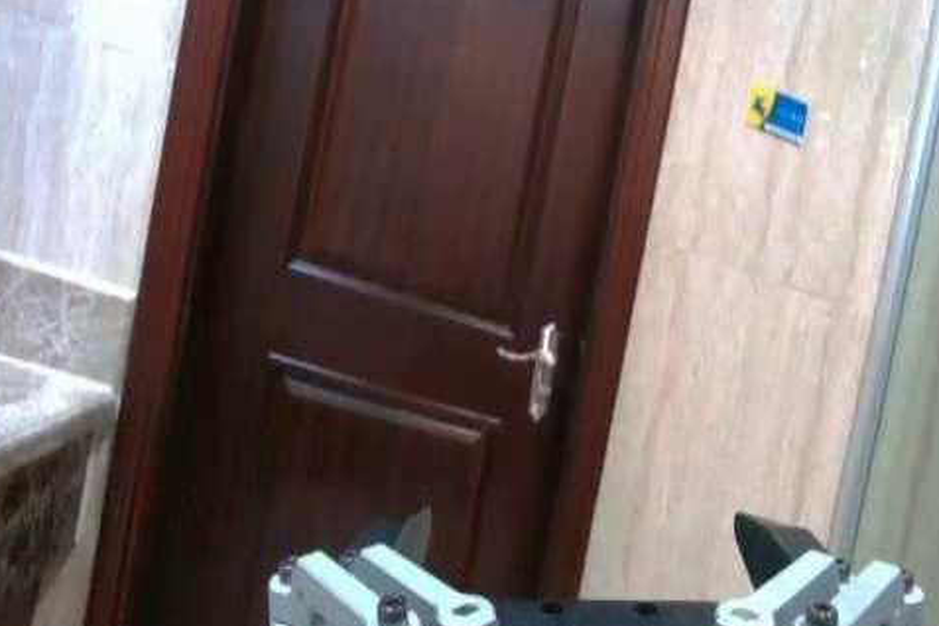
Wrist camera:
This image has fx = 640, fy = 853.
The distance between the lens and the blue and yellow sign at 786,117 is 50 inches.
